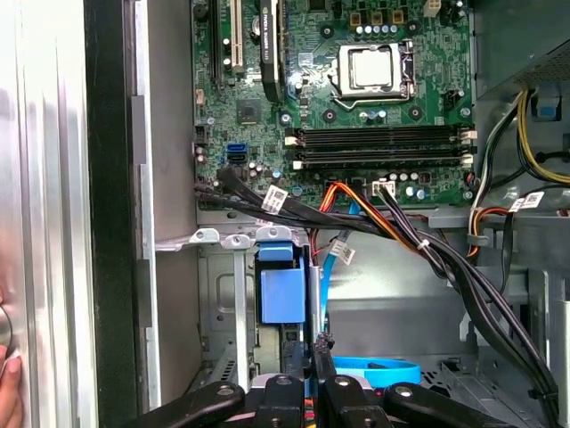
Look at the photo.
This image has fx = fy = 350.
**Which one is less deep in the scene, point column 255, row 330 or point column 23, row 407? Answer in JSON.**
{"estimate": "point column 255, row 330"}

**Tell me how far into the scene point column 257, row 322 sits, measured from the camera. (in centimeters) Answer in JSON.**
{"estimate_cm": 17.7}

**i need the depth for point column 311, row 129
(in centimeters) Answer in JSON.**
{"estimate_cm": 30.4}

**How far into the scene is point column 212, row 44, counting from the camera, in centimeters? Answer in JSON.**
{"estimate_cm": 30.7}

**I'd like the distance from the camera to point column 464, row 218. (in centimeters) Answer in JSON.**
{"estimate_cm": 31.2}

